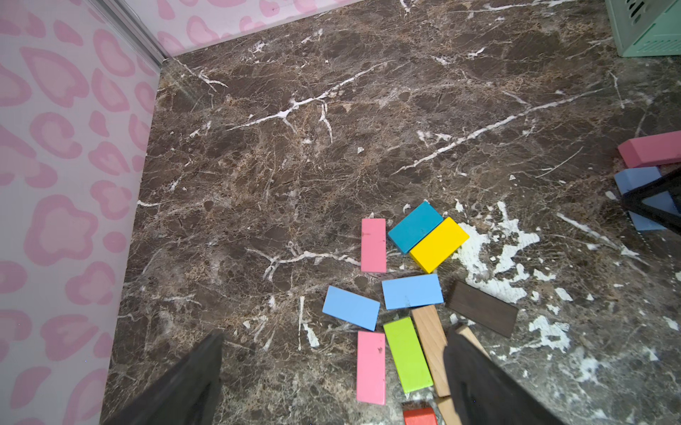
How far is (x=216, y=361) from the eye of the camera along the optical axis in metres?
0.088

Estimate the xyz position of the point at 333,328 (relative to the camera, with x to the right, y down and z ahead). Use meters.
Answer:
(0.001, 0.127, 0.275)

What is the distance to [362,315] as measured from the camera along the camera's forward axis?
0.260m

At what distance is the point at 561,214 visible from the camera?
10.48 inches

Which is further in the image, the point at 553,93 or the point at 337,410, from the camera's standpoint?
the point at 553,93

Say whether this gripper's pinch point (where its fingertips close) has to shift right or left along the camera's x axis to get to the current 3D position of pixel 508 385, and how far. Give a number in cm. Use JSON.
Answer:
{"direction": "right", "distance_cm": 5.0}

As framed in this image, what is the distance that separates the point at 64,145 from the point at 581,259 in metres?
0.674

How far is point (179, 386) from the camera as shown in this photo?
0.224ft

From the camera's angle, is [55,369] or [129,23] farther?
[129,23]

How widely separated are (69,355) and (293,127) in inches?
16.74

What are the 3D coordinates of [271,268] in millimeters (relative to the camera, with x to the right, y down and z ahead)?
(-81, 69, 312)

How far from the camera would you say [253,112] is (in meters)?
0.400

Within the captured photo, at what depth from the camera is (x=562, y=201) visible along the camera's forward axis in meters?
0.270

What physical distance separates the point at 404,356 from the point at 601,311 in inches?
7.79

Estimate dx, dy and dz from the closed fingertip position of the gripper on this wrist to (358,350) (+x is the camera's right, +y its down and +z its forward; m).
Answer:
(0.026, 0.087, 0.155)

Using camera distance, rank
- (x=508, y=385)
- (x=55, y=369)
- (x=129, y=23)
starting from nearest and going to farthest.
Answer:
(x=508, y=385) → (x=55, y=369) → (x=129, y=23)

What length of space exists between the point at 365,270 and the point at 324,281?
0.055 meters

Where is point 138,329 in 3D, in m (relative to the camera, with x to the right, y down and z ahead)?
(-0.263, 0.150, 0.321)

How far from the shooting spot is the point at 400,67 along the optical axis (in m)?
0.370

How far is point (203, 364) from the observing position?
79mm

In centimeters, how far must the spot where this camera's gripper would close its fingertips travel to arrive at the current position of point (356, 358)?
19.6

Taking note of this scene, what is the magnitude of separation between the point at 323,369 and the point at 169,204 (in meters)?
0.321

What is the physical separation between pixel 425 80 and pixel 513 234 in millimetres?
234

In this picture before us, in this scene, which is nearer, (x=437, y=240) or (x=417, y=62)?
(x=437, y=240)

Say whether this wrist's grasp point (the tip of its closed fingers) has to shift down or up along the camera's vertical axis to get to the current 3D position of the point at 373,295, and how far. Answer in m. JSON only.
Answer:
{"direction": "down", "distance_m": 0.041}

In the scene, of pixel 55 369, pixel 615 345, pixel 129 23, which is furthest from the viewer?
pixel 129 23

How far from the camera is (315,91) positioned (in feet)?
1.273
